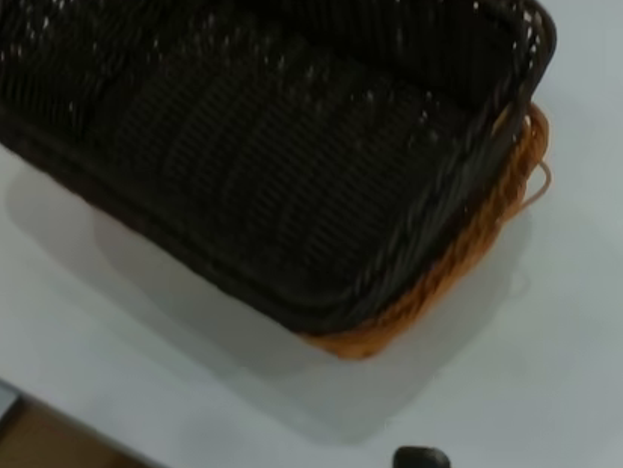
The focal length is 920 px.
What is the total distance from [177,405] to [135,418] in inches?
0.98

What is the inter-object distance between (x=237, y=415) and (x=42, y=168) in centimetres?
17.5

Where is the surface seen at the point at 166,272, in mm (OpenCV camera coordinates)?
(-92, 24, 583)

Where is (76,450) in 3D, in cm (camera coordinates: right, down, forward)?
(-33.8, 31.2, 132.6)

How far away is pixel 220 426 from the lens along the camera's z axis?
523 millimetres

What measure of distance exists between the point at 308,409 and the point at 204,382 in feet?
0.211

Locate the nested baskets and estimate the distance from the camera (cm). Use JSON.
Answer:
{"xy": [263, 132], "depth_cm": 58.4}

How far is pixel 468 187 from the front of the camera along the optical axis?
0.421 metres

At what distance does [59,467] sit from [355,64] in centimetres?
93.0

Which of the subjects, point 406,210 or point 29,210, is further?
point 29,210

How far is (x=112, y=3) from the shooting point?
0.597m

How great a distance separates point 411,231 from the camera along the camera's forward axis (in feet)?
1.336

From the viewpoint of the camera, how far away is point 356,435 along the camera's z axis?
0.514 meters

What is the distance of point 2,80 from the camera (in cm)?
54.3

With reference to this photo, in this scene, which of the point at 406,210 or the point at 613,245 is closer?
the point at 406,210

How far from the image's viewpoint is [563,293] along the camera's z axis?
556 mm

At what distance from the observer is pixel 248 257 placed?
425 mm
